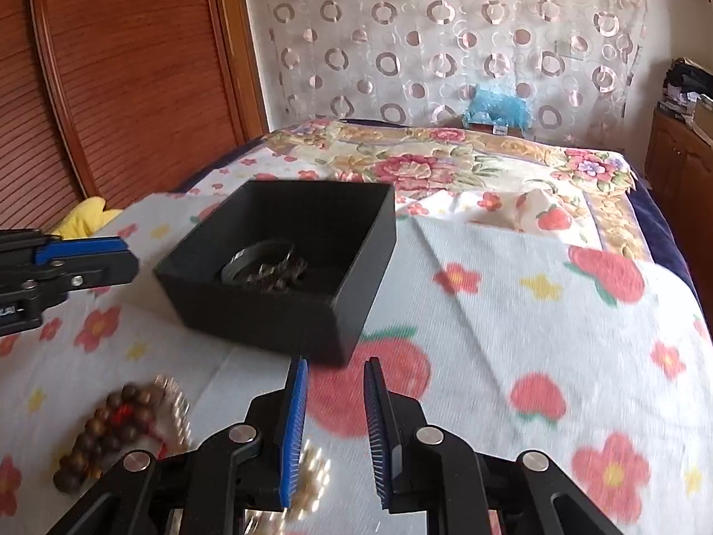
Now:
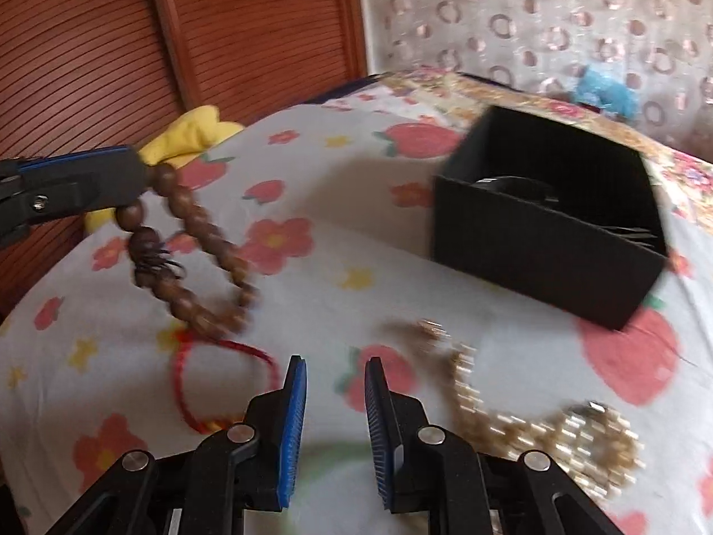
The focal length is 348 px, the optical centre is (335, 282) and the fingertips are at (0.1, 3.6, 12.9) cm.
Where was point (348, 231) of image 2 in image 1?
[143, 312]
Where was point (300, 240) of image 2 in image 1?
[112, 324]
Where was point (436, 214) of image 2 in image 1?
[169, 297]
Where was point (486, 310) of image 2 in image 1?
[216, 363]
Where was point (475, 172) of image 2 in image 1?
[241, 243]
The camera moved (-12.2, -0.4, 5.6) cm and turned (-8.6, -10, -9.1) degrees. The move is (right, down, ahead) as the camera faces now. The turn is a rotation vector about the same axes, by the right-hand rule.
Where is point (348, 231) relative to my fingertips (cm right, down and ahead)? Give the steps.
Same point in image 1: (143, 312)
Lens distortion: too large to triangulate
Depth by eye ≈ 22.4 cm
Right of the camera = (x − centre x) × depth / focal length = (348 − 335) × 22.4 / 348 = 0.8 cm
Down from the camera = (y − centre y) × depth / focal length = (231 − 282) × 22.4 / 348 = -3.3 cm
Offset = (right, down, depth) − fingertips = (0.8, -3.3, 22.4) − (0.1, 3.6, 12.9) = (0.7, -6.9, 9.5) cm
Is that point where the fingertips would close? no
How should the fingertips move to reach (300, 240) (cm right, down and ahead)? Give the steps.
Same point in image 1: (112, 324)
Lens distortion: too large to triangulate
Depth by eye ≈ 22.4 cm
Right of the camera = (x − centre x) × depth / focal length = (300 − 335) × 22.4 / 348 = -2.3 cm
Down from the camera = (y − centre y) × depth / focal length = (240 − 282) × 22.4 / 348 = -2.7 cm
Offset = (right, down, depth) − fingertips = (-2.3, -2.7, 22.4) − (0.1, 3.6, 12.9) = (-2.4, -6.3, 9.5) cm
Is that point where the fingertips would close? no
